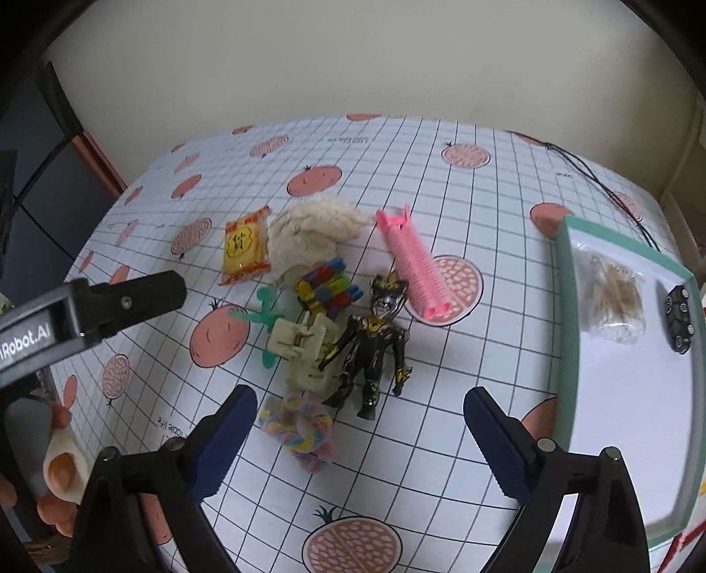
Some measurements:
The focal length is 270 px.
* **the spot at <347, 406> to the colourful cube at <329, 287> dist (mm):** 80
* **depth difference (the cream cloth at <309, 234> farther than the green-rimmed white tray at <569, 335>) (mm):** 53
* **true distance the yellow snack packet at <246, 245> to the spot at <467, 324> (mm):** 197
* **the colourful cube at <329, 287> distance from lens (mm):** 180
* **the yellow snack packet at <246, 245> distance from viewpoint (mm):** 226
* **the green-rimmed white tray at <569, 335> ↔ the cream cloth at <309, 234> distance (mm):** 208
* **the pink hair roller at <415, 262> vs the cream clip at <302, 348> nearer:** cream clip
* **distance from camera to the spot at <347, 406> (mm):** 173
